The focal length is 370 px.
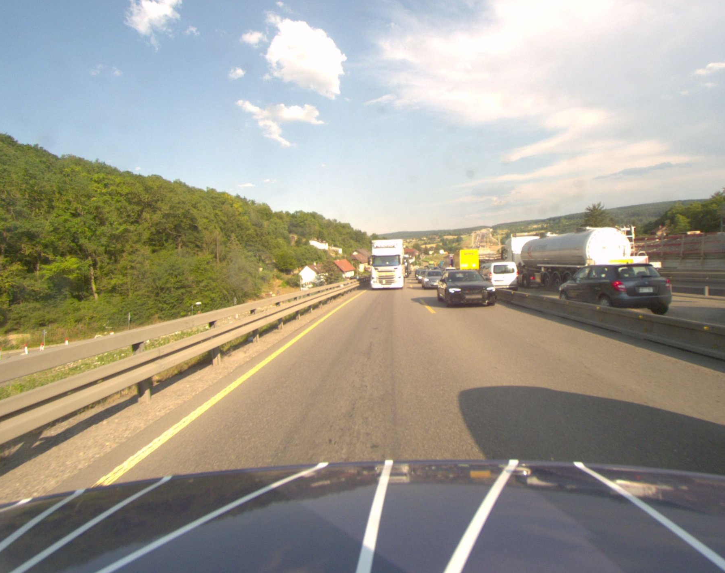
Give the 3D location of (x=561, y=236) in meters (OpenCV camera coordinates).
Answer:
(11.29, -2.81, 19.83)

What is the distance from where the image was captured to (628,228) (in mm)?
15579

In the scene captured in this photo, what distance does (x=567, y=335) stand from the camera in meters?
8.13

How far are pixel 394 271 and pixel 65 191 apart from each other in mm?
58400

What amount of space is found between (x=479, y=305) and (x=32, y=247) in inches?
2436

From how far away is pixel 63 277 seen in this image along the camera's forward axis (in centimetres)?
5997

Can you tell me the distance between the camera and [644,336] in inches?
267

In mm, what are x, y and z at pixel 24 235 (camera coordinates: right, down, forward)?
(-48175, -7424, 56944)

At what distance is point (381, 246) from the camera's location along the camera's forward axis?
2845 cm

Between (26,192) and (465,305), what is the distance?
223 feet

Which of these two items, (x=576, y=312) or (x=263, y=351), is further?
(x=576, y=312)

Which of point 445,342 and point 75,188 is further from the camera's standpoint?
point 75,188

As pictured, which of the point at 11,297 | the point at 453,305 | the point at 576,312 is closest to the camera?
the point at 576,312

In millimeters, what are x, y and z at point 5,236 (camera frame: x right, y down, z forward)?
(-47221, -6766, 53078)

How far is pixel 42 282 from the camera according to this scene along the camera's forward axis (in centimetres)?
5456

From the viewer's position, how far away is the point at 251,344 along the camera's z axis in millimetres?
9091

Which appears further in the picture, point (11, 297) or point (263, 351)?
point (11, 297)

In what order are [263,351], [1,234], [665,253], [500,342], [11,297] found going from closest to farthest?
1. [500,342]
2. [263,351]
3. [665,253]
4. [11,297]
5. [1,234]

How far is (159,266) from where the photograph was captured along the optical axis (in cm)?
6398

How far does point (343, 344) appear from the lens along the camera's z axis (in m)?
8.42

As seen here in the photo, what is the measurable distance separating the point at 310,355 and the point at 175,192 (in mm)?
80909

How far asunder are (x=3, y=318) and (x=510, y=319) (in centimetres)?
6573

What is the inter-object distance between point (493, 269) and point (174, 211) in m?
76.2
